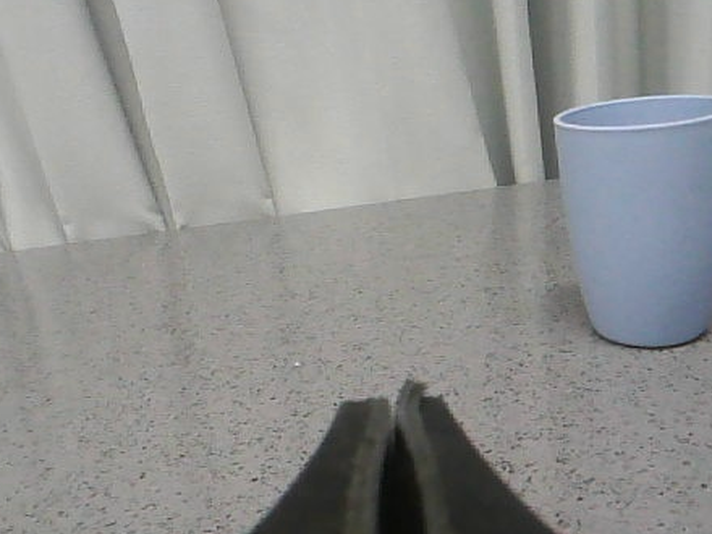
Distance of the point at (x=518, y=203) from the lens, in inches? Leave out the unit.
24.8
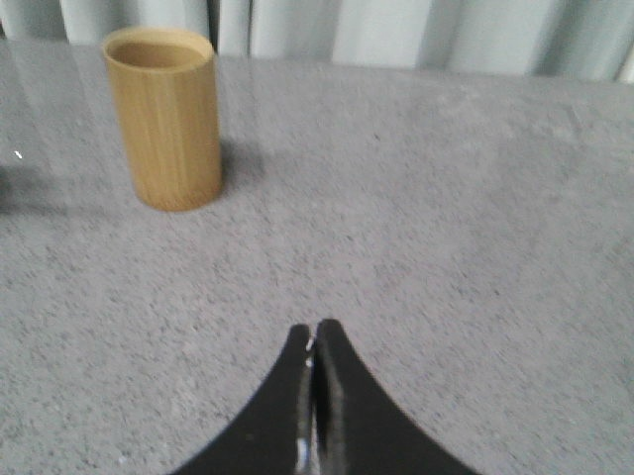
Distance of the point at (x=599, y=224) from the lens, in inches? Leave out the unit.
18.3
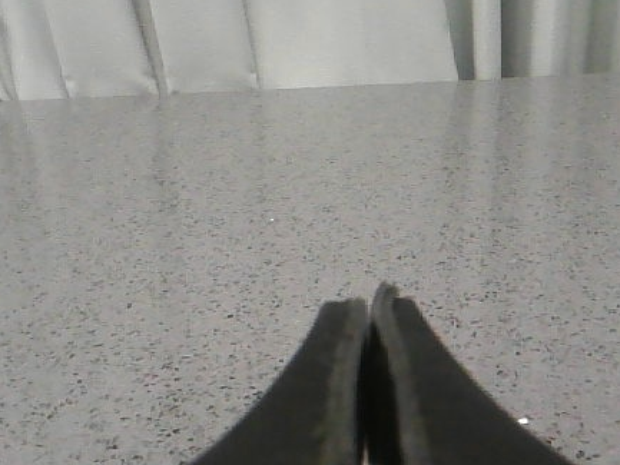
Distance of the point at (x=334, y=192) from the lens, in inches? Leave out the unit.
17.0
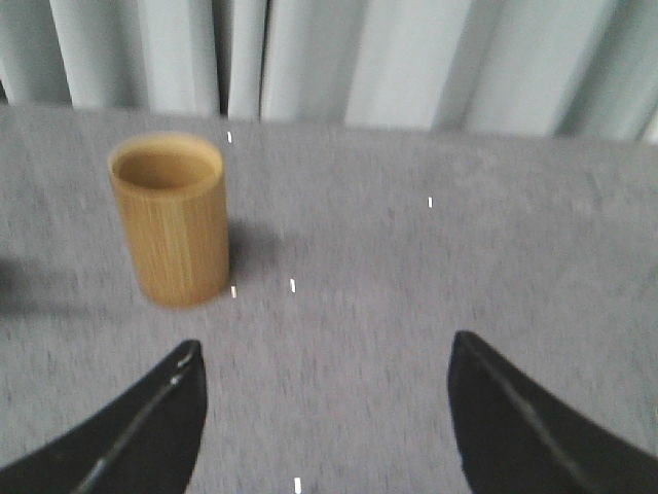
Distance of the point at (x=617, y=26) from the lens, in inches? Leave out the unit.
25.1
